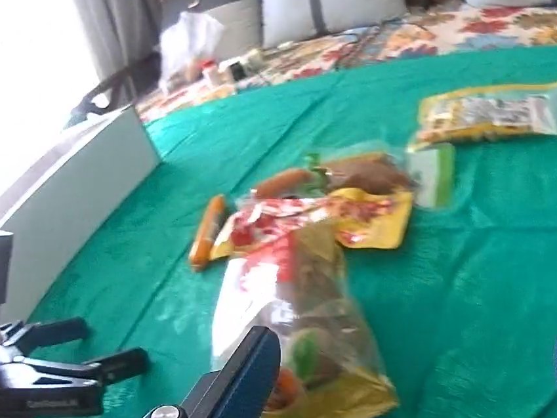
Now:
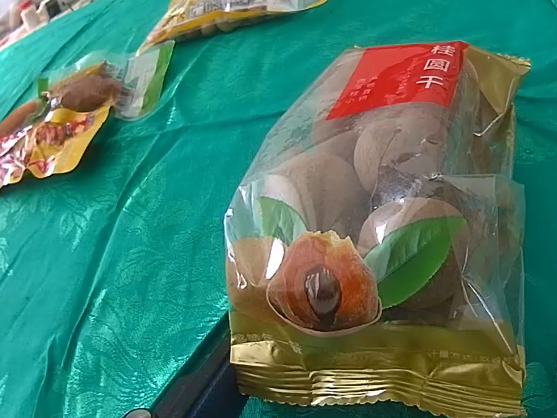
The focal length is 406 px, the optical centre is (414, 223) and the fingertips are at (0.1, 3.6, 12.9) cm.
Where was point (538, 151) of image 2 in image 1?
out of view
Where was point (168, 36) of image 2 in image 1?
[442, 139]
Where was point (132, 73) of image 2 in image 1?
[412, 166]
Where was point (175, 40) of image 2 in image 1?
[451, 143]
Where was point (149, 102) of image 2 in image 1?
[442, 196]
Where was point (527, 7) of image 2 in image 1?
out of view
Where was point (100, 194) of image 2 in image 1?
[419, 271]
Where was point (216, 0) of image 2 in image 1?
[484, 112]
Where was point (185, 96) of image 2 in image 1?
[481, 199]
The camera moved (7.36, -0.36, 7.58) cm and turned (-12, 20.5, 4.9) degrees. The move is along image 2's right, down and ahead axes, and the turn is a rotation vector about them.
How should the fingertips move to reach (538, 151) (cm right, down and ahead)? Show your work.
In image 1: out of view, so can't triangulate
Estimated depth ≈ 16.5 cm
Right of the camera ≈ 5.3 cm
Down from the camera ≈ -3.0 cm
Offset = (right, down, depth) - fingertips = (5.3, -3.0, 16.5) - (0.1, 3.6, 12.9) = (5.2, -6.6, 3.6) cm
Is that point where the fingertips would close? no
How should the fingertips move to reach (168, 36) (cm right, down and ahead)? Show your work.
In image 1: (442, 139)
Lens distortion: too large to triangulate
Estimated depth ≈ 22.9 cm
Right of the camera ≈ -17.6 cm
Down from the camera ≈ -13.4 cm
Offset = (right, down, depth) - fingertips = (-17.6, -13.4, 22.9) - (0.1, 3.6, 12.9) = (-17.7, -17.0, 10.0) cm
Is that point where the fingertips would close? no
